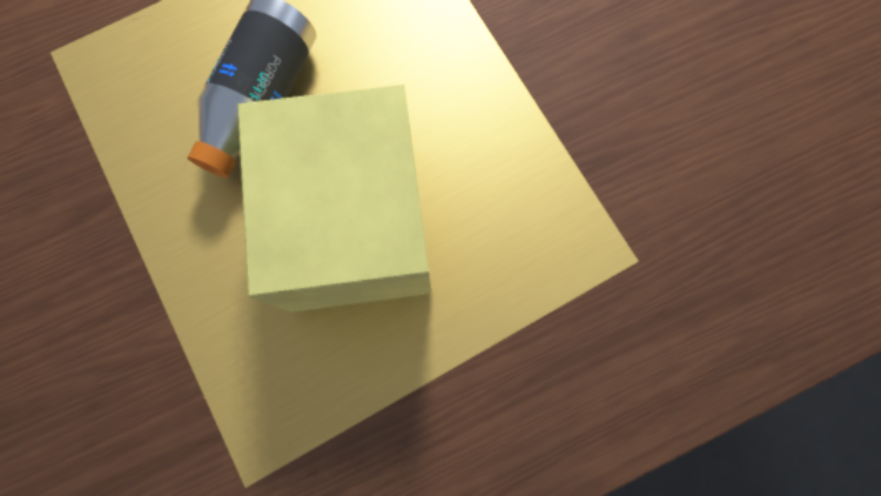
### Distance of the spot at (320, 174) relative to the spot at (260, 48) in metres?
About 0.128 meters

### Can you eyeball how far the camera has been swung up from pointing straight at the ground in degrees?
About 12 degrees

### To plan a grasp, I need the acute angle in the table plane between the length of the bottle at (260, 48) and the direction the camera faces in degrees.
About 22 degrees

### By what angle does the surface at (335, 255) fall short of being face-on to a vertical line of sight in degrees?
About 0 degrees

